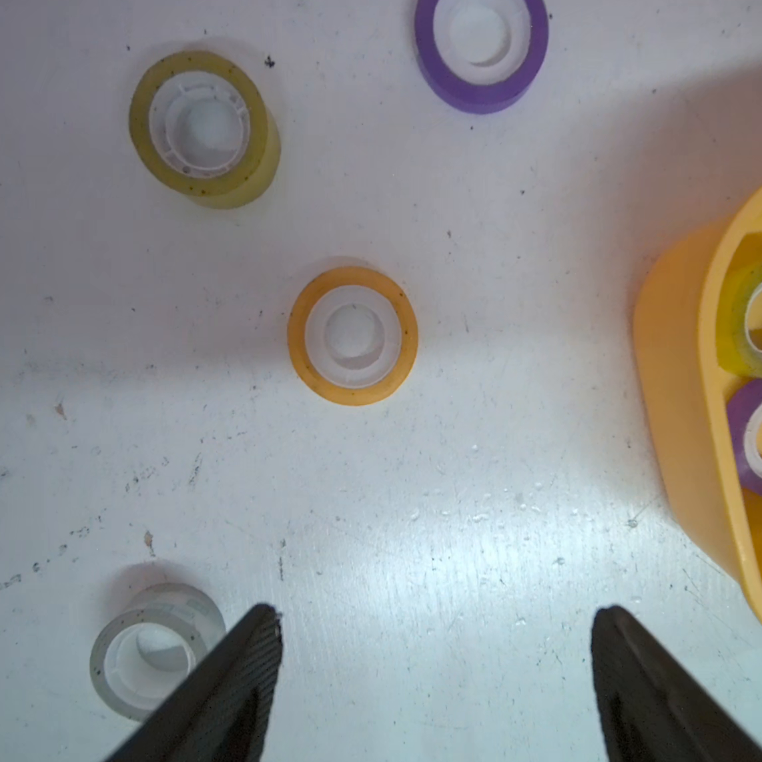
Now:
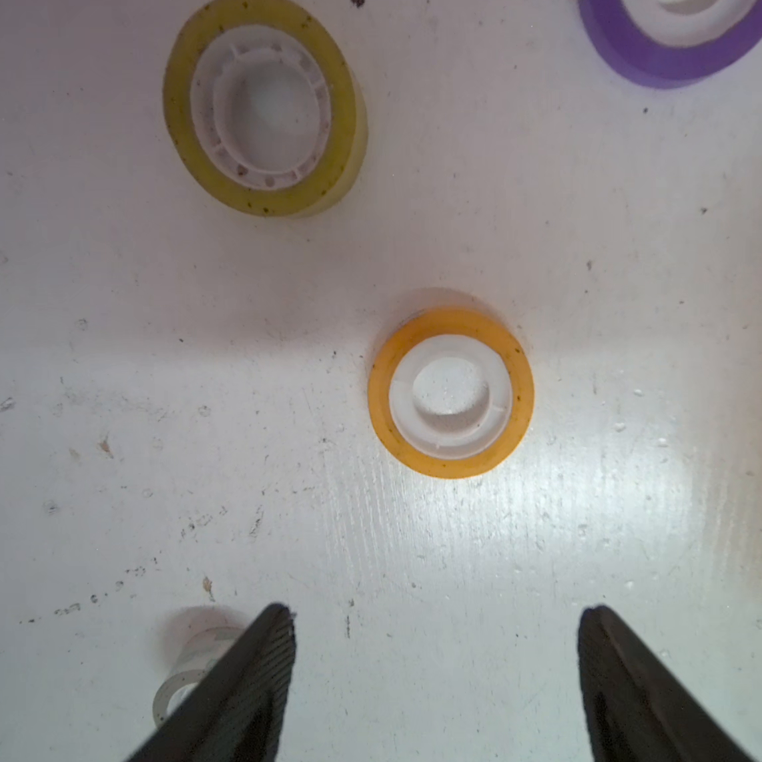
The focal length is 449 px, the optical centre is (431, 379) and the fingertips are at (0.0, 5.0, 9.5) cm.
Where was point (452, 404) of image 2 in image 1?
[355, 341]
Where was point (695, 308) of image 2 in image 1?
[529, 261]
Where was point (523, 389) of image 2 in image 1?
[409, 325]
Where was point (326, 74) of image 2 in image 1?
[246, 101]
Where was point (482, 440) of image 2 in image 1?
[382, 369]
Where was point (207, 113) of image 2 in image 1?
[161, 131]
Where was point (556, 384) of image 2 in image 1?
[437, 326]
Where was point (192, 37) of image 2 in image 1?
[151, 79]
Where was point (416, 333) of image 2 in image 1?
[323, 286]
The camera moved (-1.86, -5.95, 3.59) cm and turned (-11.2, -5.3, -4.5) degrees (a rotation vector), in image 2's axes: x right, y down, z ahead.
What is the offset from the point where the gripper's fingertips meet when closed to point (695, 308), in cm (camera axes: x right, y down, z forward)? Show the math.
Match in image 1: (529, 261)
Lens distortion: small
Corrected for the turn = (529, 261) rotated by (11.2, 5.3, 4.5) degrees = (596, 167)
Parallax in y = 167 − 308 = -141 px
Pixels from centre = 167 − 379 = -212 px
Depth = (focal length × move down − pixels from centre × move ahead) / parallax = (449 × (-5.95) − (-212) × 3.59) / (-141) = (-2671.55 − (-761.08)) / (-141) = -1910.47 / (-141) = 13.5 cm
Right of the camera = (x − centre x) × depth / focal length = (695 − 431) × 13.5 / 449 = 7.9 cm
Down from the camera = (y − centre y) × depth / focal length = (308 − 379) × 13.5 / 449 = -2.1 cm
Offset = (right, down, depth) − fingertips = (7.9, -2.1, 13.5) − (0.0, 5.0, 9.5) = (7.9, -7.1, 4.0) cm
Between the fingers? no
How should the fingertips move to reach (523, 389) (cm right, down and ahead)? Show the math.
Match in image 1: (409, 325)
Lens distortion: small
Corrected for the turn = (409, 325) rotated by (11.2, 5.3, 4.5) degrees = (459, 233)
Parallax in y = 233 − 389 = -156 px
Pixels from centre = 233 − 379 = -146 px
Depth = (focal length × move down − pixels from centre × move ahead) / parallax = (449 × (-5.95) − (-146) × 3.59) / (-156) = (-2671.55 − (-524.14)) / (-156) = -2147.41 / (-156) = 13.8 cm
Right of the camera = (x − centre x) × depth / focal length = (523 − 431) × 13.8 / 449 = 2.8 cm
Down from the camera = (y − centre y) × depth / focal length = (389 − 379) × 13.8 / 449 = 0.3 cm
Offset = (right, down, depth) − fingertips = (2.8, 0.3, 13.8) − (0.0, 5.0, 9.5) = (2.8, -4.7, 4.3) cm
Between the fingers? no
